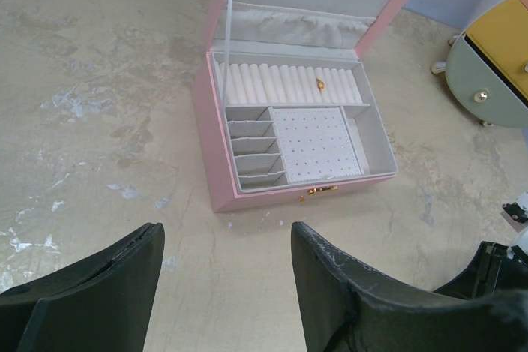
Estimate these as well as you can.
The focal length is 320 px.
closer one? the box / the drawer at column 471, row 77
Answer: The box.
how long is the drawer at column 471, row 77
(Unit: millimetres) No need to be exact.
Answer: 182 millimetres.
